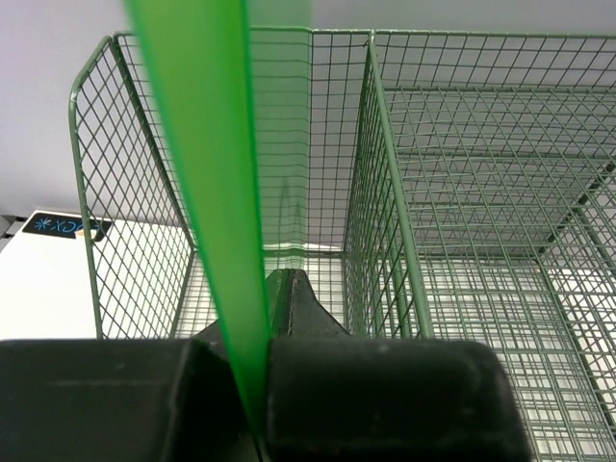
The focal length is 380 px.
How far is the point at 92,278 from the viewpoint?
0.269 m

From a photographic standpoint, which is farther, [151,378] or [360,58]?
[360,58]

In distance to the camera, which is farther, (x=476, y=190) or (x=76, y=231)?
(x=76, y=231)

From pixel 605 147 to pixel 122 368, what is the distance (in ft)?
1.326

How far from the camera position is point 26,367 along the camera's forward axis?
0.105 ft

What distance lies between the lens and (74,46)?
0.313 metres

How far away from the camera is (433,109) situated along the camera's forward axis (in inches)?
12.16

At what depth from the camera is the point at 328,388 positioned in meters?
0.031

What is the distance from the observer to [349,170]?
1.185 ft

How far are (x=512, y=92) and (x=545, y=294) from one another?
224 millimetres

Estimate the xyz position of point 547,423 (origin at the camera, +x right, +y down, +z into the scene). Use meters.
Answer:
(0.215, 0.165, 0.326)

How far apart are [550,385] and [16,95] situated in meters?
0.570

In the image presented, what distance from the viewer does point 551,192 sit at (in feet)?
1.174

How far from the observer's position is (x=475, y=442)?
0.092 feet

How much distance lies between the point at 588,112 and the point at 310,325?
328 millimetres

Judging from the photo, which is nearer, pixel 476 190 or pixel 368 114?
pixel 368 114

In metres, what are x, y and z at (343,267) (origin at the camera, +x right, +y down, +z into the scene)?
(0.048, 0.037, 0.431)

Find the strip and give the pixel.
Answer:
(207, 192)
